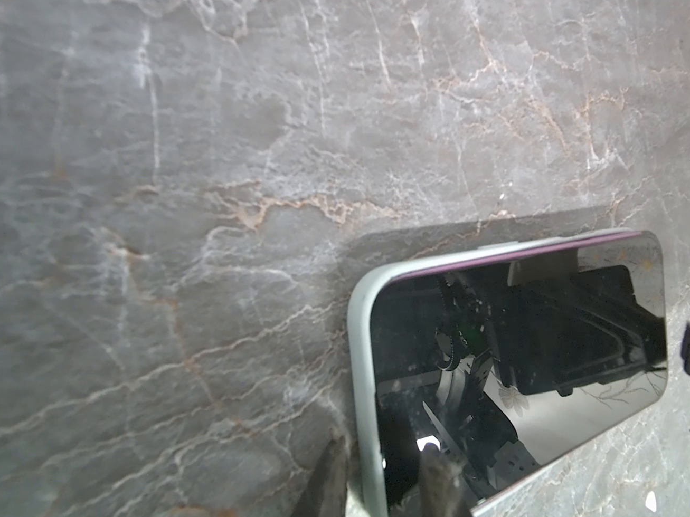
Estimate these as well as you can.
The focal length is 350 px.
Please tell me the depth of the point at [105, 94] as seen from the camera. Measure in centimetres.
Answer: 7.8
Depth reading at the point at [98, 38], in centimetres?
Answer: 7.8
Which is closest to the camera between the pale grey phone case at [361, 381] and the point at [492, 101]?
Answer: pale grey phone case at [361, 381]
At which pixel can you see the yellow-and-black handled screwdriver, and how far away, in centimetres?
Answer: No yellow-and-black handled screwdriver in this image.
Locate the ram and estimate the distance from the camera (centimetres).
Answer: Ram not found.
